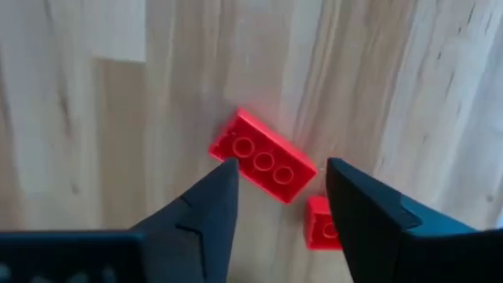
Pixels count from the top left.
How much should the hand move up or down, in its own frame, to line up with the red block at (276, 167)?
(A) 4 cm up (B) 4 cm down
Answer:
B
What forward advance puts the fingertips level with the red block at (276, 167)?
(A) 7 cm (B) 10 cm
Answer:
A
